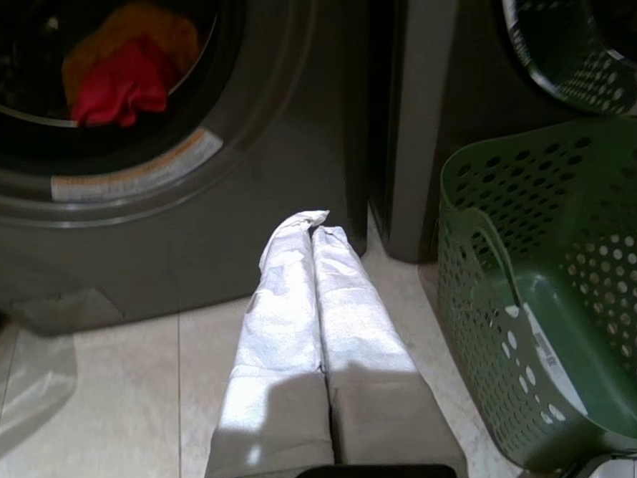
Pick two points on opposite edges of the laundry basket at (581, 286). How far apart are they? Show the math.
Physical size: about 40.3 cm
Edges: (581, 120), (581, 456)
Size in the image = 456 - 120 = 336 px
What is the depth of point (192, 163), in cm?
62.1
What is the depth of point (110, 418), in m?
0.79
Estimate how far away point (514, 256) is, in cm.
78.6
